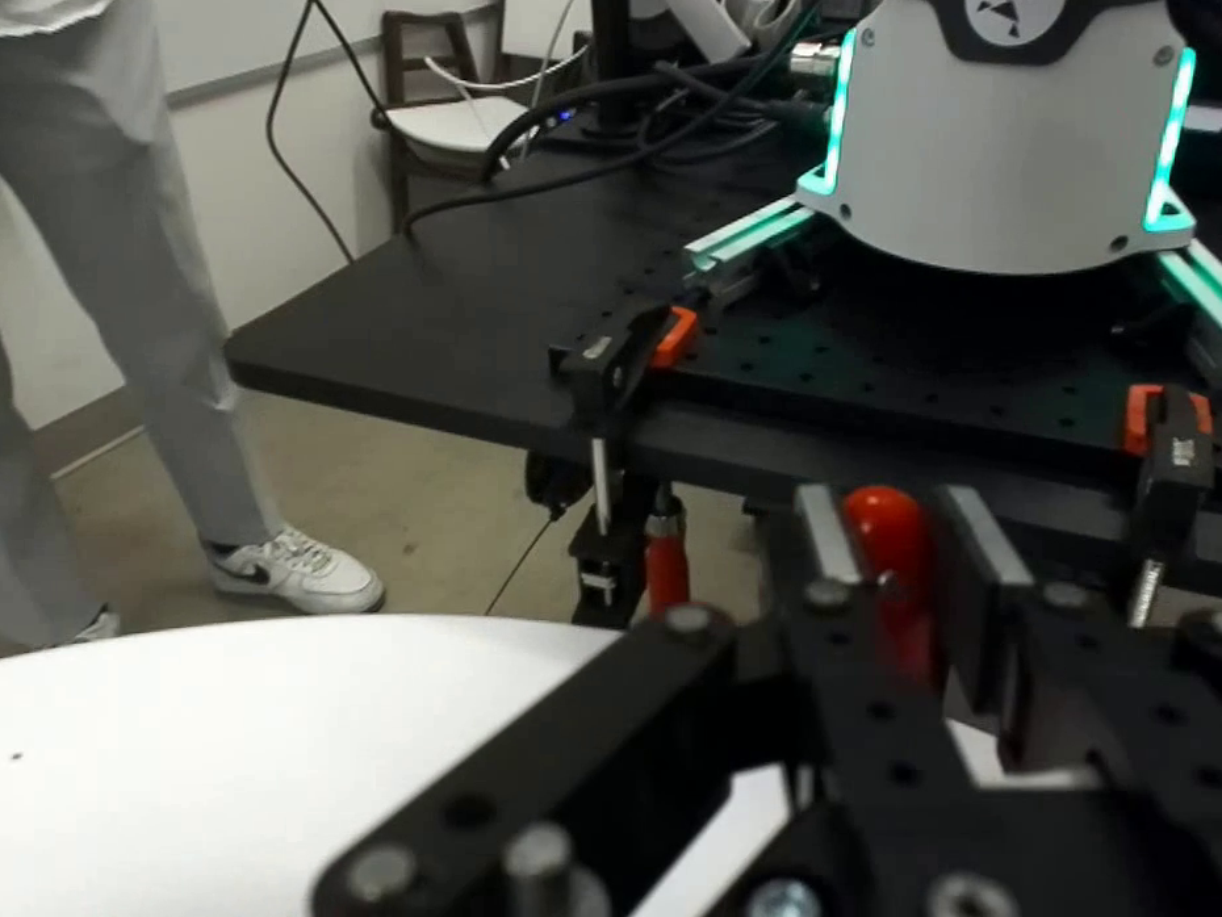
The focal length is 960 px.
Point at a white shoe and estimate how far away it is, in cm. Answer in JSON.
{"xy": [300, 568], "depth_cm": 144.4}
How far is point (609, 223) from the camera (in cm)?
55.5
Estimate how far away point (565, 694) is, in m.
0.105
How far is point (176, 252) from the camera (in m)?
1.125
